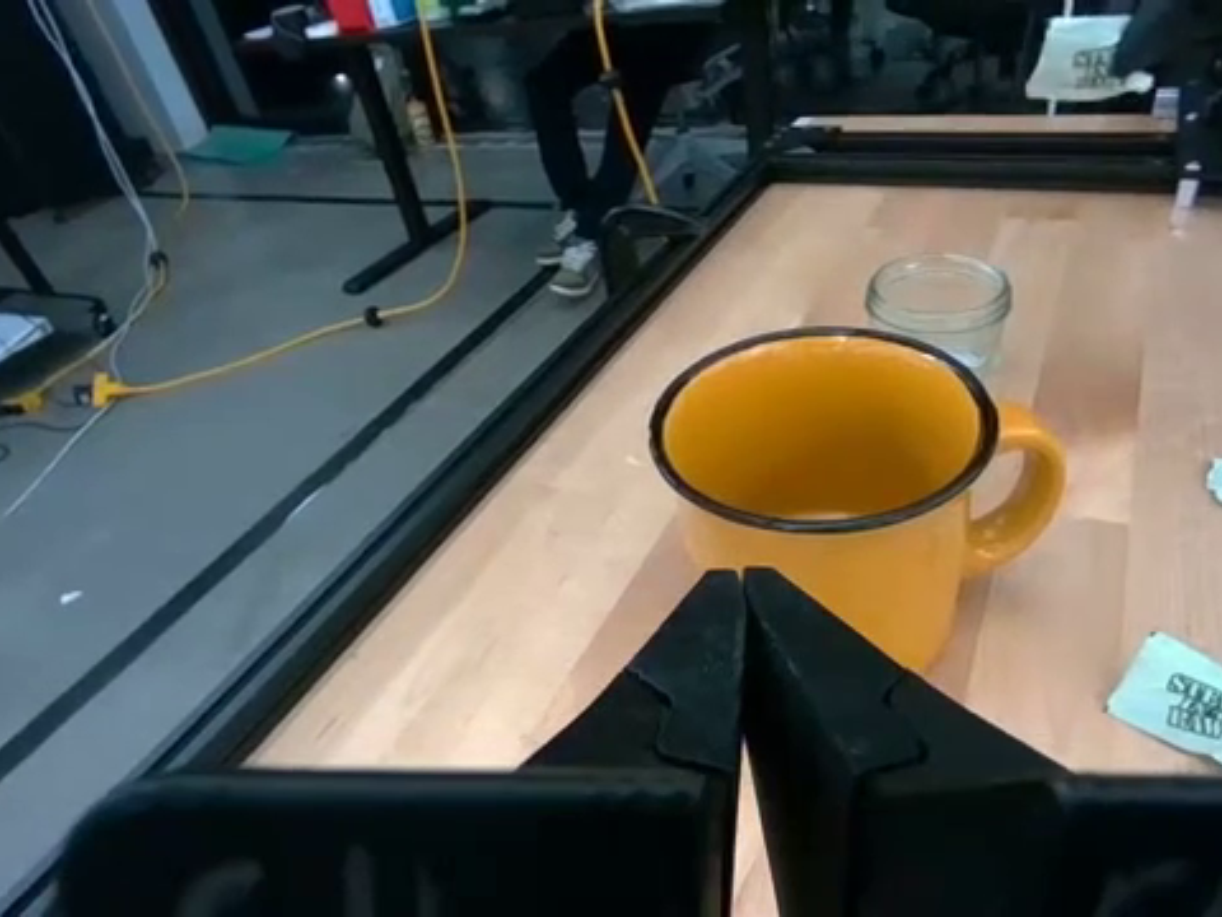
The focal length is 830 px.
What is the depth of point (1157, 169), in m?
0.593
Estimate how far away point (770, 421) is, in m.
0.316
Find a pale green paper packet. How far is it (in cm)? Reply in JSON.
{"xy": [1182, 699], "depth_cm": 26.9}
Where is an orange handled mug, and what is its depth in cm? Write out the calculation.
Location: (831, 431)
Edge pixels: (672, 385), (1015, 554)
Size in the image = sqrt((1015 - 672)^2 + (554 - 385)^2) = 382 px
Actual size: about 14.4 cm
Depth = focal length * actual size / size in the image = 830 * 14.4 / 382 = 31.3 cm
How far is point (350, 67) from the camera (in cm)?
285.0
